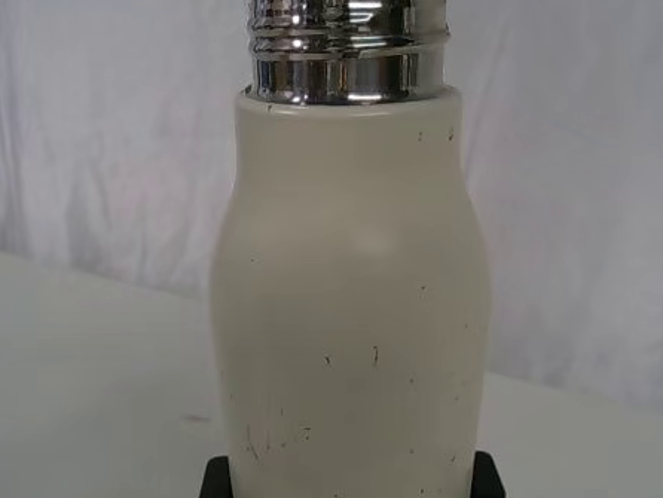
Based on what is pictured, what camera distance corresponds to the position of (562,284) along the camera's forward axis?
50.7 cm

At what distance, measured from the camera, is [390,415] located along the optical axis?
12.0 centimetres

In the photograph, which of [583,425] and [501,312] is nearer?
[583,425]

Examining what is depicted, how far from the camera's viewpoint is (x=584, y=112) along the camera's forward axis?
46.6cm

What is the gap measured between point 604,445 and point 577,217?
0.18 meters

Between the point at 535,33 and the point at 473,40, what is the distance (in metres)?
0.05

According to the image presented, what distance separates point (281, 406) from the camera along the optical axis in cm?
12.2

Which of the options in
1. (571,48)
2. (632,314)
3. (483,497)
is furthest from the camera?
(632,314)

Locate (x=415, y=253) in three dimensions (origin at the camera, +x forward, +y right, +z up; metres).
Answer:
(0.111, 0.016, -0.001)

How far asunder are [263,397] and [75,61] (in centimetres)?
60.9

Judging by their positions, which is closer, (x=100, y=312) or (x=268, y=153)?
(x=268, y=153)

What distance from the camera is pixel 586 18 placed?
1.478 ft

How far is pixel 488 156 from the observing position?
499 millimetres

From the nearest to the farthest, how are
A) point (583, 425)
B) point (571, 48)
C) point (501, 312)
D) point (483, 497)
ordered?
point (483, 497), point (583, 425), point (571, 48), point (501, 312)

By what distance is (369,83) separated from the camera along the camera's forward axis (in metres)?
0.11

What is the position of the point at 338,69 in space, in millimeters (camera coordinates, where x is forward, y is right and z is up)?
(106, 1, 32)

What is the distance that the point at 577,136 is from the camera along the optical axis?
0.47 meters

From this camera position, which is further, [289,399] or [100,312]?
[100,312]

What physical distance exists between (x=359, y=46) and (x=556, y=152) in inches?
16.44

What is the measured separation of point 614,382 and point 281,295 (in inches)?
19.38

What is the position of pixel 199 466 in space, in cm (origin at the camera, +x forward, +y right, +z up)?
(35.9, -8.3, -13.6)

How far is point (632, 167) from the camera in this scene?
1.522 feet

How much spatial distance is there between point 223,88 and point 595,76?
0.33 meters
